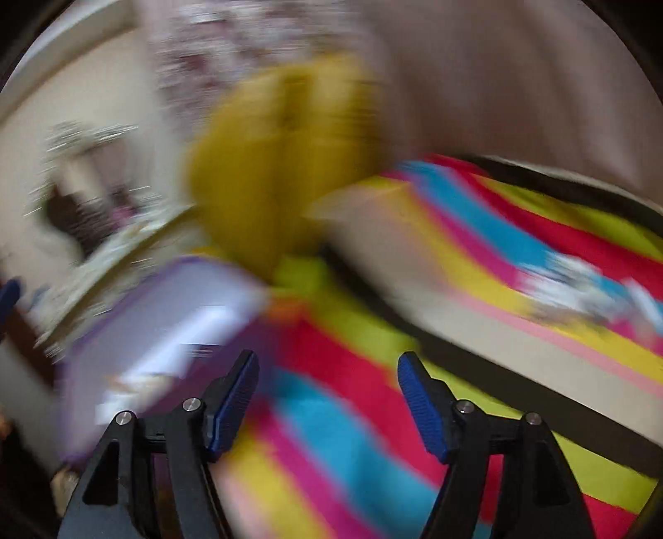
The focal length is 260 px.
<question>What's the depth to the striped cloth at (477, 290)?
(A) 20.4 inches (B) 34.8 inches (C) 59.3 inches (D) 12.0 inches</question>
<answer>D</answer>
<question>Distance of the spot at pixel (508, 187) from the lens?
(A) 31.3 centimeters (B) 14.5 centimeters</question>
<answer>A</answer>
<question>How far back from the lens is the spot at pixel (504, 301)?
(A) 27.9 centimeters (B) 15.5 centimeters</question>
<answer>A</answer>
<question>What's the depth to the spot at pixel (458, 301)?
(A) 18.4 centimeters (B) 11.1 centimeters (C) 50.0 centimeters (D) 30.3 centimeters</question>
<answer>D</answer>
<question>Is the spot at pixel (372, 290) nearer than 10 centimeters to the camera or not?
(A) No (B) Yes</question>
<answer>A</answer>
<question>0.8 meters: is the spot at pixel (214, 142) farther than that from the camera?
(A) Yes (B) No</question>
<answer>B</answer>
